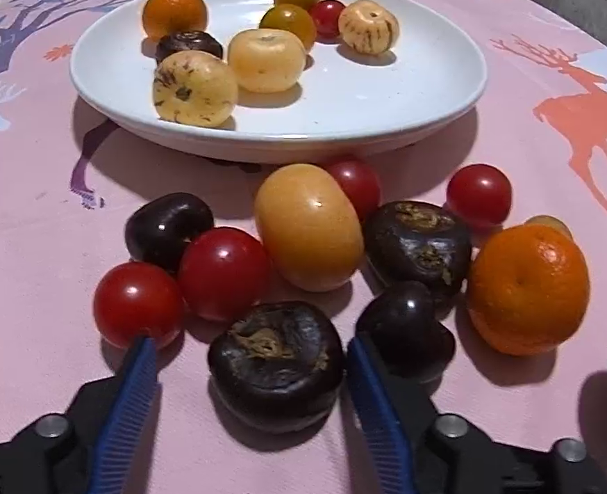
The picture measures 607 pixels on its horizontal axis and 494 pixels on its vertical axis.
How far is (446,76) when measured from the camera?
0.811 ft

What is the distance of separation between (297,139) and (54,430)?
0.418ft

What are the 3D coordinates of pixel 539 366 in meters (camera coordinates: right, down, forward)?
(0.090, 0.044, 0.139)

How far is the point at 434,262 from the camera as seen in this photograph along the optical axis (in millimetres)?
140

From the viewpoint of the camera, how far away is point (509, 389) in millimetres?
133

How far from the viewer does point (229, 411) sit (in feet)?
0.41

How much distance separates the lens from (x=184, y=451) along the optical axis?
11.5cm

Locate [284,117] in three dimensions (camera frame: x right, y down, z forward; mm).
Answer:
(-9, -68, 219)

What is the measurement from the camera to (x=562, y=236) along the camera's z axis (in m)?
0.13

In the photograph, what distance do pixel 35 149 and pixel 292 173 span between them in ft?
0.54

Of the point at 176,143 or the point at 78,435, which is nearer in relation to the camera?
the point at 78,435

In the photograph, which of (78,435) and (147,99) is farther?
(147,99)

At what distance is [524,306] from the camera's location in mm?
119

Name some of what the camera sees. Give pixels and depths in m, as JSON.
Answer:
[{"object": "dark fruit", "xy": [276, 367], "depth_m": 0.114}]

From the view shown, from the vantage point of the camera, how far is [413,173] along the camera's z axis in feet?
0.67

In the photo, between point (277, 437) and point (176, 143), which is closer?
point (277, 437)

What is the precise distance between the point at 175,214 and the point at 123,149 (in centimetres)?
9.0

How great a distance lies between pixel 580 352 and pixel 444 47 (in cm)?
21.7
